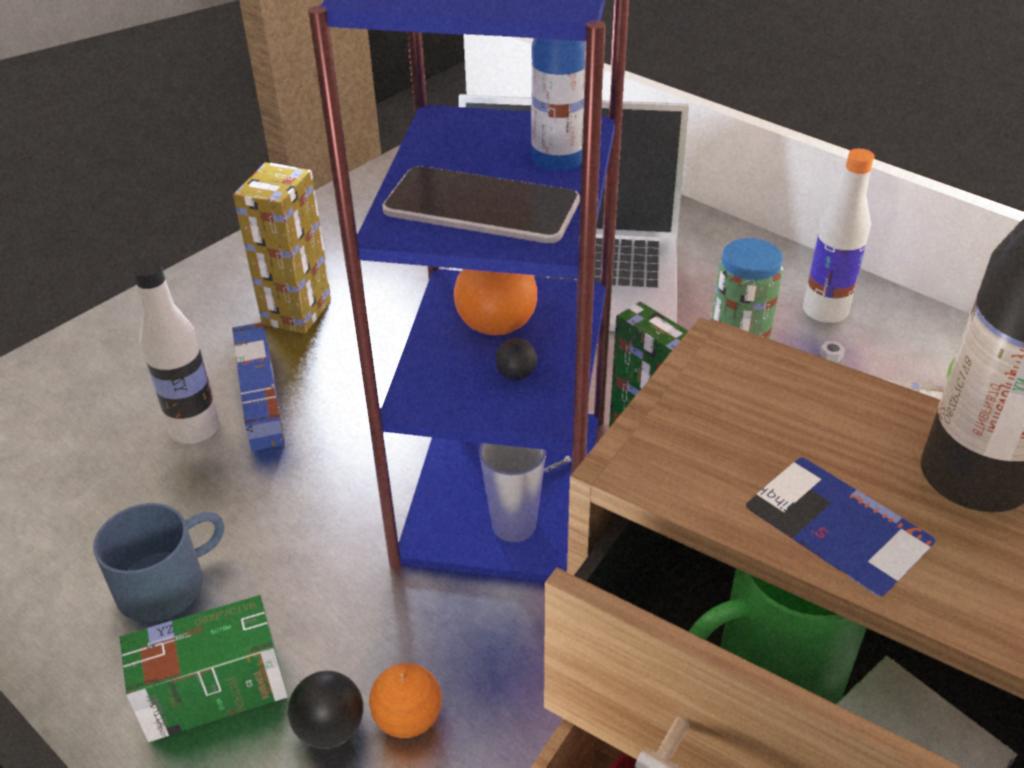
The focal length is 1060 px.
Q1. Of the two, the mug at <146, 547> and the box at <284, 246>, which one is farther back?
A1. the box

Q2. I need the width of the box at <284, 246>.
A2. 9.9 cm

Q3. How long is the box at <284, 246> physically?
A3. 21.8 cm

